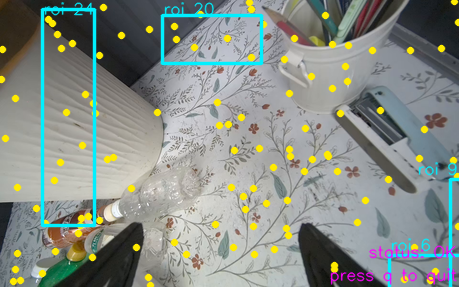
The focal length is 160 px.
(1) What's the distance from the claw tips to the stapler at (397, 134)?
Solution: Around 8 inches
